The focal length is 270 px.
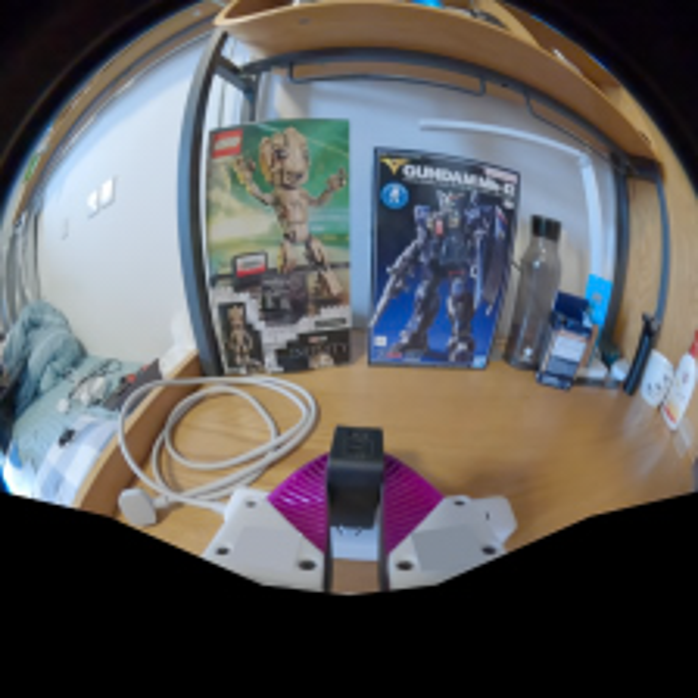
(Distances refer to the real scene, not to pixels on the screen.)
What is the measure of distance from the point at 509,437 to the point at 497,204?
0.935 ft

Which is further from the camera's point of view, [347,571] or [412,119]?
[412,119]

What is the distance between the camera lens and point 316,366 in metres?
0.397

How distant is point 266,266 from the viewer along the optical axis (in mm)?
328

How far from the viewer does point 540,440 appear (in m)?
0.254

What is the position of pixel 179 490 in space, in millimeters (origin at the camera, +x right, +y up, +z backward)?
(-167, -140, -199)

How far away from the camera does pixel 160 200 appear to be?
1.478 feet

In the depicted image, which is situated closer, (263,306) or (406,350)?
(263,306)

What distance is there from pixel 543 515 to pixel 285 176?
18.71 inches

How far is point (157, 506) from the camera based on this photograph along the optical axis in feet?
0.530

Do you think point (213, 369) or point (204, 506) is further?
point (213, 369)

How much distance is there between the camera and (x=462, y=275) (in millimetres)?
325

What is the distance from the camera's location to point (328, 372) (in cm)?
39.4

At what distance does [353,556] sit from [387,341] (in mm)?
285

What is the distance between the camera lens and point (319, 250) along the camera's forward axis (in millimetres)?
335

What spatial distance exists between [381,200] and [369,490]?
0.296 metres

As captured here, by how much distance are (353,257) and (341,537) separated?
1.482ft

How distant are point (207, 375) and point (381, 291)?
0.920 feet

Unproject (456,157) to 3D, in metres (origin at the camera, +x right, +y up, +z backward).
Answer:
(0.127, 0.227, -0.246)

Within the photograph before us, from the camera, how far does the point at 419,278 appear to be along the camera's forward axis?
1.093 ft

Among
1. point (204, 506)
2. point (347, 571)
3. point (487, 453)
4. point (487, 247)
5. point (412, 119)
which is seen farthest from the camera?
point (412, 119)

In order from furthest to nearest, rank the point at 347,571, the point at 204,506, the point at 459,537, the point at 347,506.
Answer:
the point at 204,506, the point at 347,571, the point at 347,506, the point at 459,537

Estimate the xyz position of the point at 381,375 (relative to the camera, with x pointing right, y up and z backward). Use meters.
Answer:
(0.046, -0.039, -0.389)
